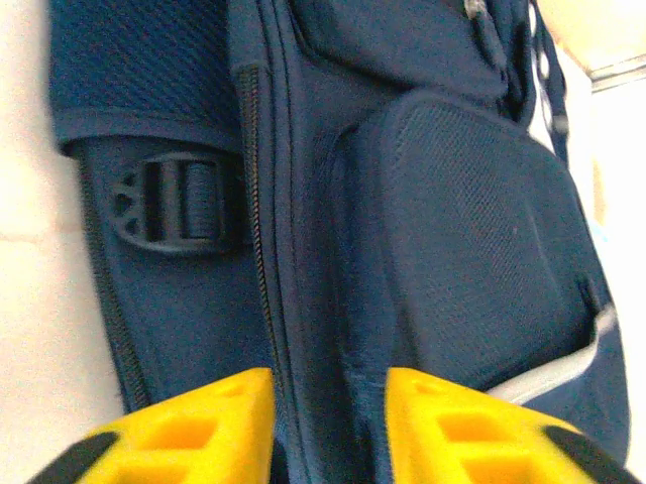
Compute the depth of pixel (569,444) in camera coordinates. Answer in a sentence.
Its depth is about 2.3 inches.
Is it pixel (148,411) or pixel (12,337) that's farther from the camera? Answer in a sentence.
Pixel (12,337) is farther.
Assess if pixel (224,425) is at a larger distance from the camera than pixel (44,231).
No.
When you look at this picture and think about how far things are from the camera, which would you say is nearer, pixel (18,306) or pixel (418,445)? Answer in a sentence.
Pixel (418,445) is closer.
Any idea how far pixel (569,444) is from pixel (18,306)? Tell me briefly.
About 6.5 inches apart.
